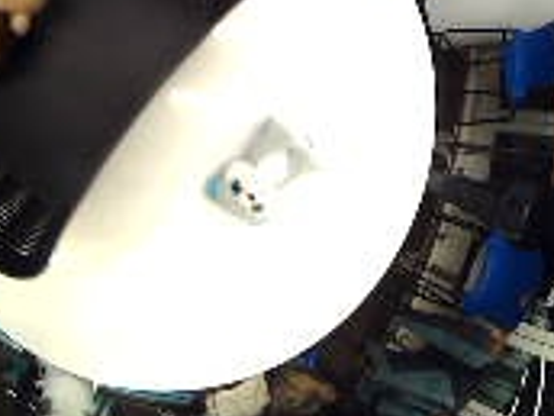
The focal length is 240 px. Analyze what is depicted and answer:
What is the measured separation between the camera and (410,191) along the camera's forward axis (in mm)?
537

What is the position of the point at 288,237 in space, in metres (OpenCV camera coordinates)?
(0.019, 0.049, 0.415)

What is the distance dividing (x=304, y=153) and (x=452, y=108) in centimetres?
245.9

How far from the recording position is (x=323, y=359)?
1859 millimetres

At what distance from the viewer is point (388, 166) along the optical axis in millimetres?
475

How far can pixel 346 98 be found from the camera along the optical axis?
37.9 cm

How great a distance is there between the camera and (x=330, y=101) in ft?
1.206

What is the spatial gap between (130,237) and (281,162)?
0.746 feet

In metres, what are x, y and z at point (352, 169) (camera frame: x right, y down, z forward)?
(0.139, -0.067, 0.431)

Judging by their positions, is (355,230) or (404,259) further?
(404,259)

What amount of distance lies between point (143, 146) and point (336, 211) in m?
0.333

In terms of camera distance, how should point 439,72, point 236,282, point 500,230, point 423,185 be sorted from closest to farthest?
point 236,282
point 423,185
point 500,230
point 439,72

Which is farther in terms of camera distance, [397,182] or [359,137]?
[397,182]

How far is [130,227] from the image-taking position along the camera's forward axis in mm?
303

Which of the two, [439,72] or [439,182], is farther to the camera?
[439,72]

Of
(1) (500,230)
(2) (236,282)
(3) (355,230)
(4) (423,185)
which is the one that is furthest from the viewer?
(1) (500,230)

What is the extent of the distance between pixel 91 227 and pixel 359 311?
1979 mm

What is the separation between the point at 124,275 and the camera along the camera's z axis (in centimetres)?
31.8

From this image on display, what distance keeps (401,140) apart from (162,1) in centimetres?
50.7

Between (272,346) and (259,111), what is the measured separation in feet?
1.479

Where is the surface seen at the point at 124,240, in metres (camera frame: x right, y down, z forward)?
(-0.205, 0.053, 0.304)

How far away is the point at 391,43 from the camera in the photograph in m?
0.386

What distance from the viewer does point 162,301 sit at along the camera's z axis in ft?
1.163
